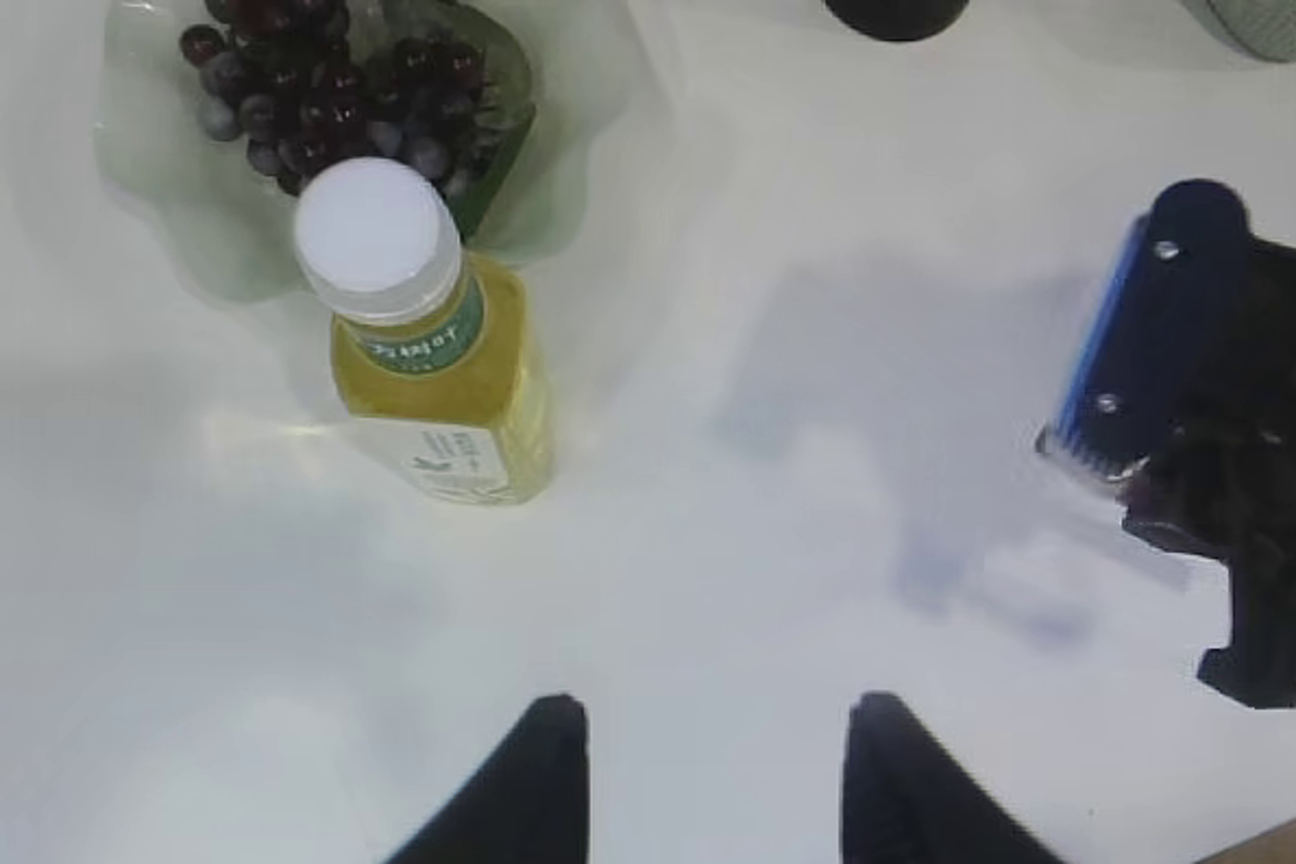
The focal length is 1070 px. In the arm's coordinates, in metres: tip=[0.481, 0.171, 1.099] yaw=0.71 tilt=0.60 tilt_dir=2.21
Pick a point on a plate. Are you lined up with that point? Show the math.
Plate: pixel (578, 164)
Spot straight below the gripper: (667, 741)
Offset right in the image: about -0.043 m
Offset up in the image: about 0.240 m
Image right, in the arm's axes = (cos(yaw), sin(yaw)) = (cos(0.71), sin(0.71)) = (0.758, 0.652)
Image up, in the arm's axes = (-sin(yaw), cos(yaw)) = (-0.652, 0.758)
Move = offset right * image right + offset up * image up = -0.043 * (0.758, 0.652) + 0.240 * (-0.652, 0.758) = (-0.189, 0.154) m
Target = tip + move = (0.481, 0.171) + (-0.189, 0.154) = (0.292, 0.325) m
Distance to move = sqrt((-0.189)^2 + 0.154^2) = 0.244 m
Lined up (within 0.02 m)? 0.244 >= 0.02, so no
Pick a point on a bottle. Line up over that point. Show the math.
Bottle: pixel (425, 349)
Spot straight below the gripper: (667, 741)
Offset right in the image: about -0.075 m
Offset up in the image: about 0.111 m
Image right, in the arm's axes = (cos(yaw), sin(yaw)) = (cos(0.71), sin(0.71)) = (0.758, 0.652)
Image up, in the arm's axes = (-sin(yaw), cos(yaw)) = (-0.652, 0.758)
Move = offset right * image right + offset up * image up = -0.075 * (0.758, 0.652) + 0.111 * (-0.652, 0.758) = (-0.129, 0.035) m
Target = tip + move = (0.481, 0.171) + (-0.129, 0.035) = (0.352, 0.206) m
Distance to move = sqrt((-0.129)^2 + 0.035^2) = 0.134 m
Lined up before moving (within 0.02 m)? 0.134 >= 0.02, so no
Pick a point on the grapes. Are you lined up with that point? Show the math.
Grapes: pixel (327, 88)
Spot straight below the gripper: (667, 741)
Offset right in the image: about -0.147 m
Offset up in the image: about 0.265 m
Image right, in the arm's axes = (cos(yaw), sin(yaw)) = (cos(0.71), sin(0.71)) = (0.758, 0.652)
Image up, in the arm's axes = (-sin(yaw), cos(yaw)) = (-0.652, 0.758)
Move = offset right * image right + offset up * image up = -0.147 * (0.758, 0.652) + 0.265 * (-0.652, 0.758) = (-0.284, 0.105) m
Target = tip + move = (0.481, 0.171) + (-0.284, 0.105) = (0.197, 0.276) m
Distance to move = sqrt((-0.284)^2 + 0.105^2) = 0.303 m
Lined up (within 0.02 m)? 0.303 >= 0.02, so no
